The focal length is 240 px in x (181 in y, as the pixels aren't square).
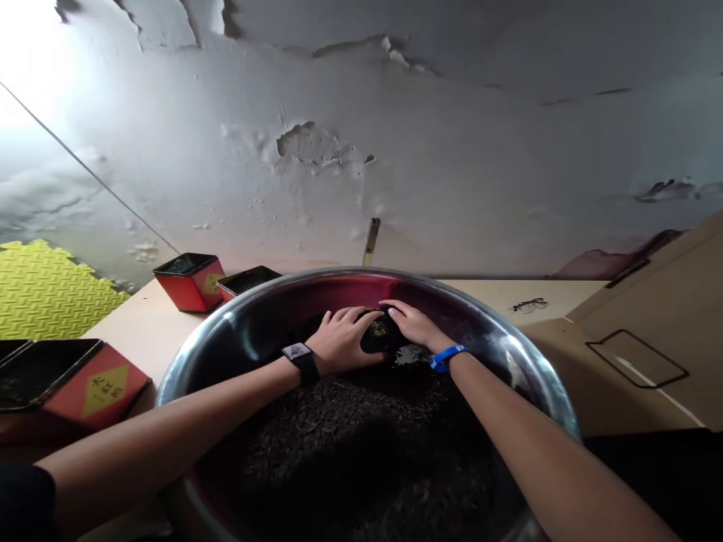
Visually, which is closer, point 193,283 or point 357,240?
point 193,283

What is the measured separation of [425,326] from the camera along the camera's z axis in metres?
0.37

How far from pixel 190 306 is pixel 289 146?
0.62m

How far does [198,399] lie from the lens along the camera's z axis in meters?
0.24

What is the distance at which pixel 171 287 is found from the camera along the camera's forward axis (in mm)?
585

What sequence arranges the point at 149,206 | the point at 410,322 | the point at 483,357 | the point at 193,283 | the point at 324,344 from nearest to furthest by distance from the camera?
the point at 324,344, the point at 410,322, the point at 483,357, the point at 193,283, the point at 149,206

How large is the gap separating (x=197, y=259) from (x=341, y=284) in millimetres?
447

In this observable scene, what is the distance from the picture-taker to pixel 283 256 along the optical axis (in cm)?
84.2

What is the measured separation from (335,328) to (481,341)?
33.1 cm

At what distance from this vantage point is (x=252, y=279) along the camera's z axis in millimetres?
595

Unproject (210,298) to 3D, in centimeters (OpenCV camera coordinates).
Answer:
(-42.8, 10.5, 65.4)

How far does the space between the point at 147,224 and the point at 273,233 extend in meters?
0.37

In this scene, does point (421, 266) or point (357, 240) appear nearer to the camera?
point (357, 240)

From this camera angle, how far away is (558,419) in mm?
324

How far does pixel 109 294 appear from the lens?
0.83 metres

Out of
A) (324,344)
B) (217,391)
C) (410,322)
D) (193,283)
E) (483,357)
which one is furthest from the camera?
(193,283)

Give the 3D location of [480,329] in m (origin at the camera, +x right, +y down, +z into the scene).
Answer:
(0.247, 0.160, 0.499)

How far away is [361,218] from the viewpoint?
29.41 inches

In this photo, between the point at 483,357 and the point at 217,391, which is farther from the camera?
the point at 483,357

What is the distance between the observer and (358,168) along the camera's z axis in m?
0.64

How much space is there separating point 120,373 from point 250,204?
0.58m

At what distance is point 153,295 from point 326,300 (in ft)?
1.88

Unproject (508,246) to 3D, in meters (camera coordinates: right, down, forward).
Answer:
(0.586, -0.128, 0.961)
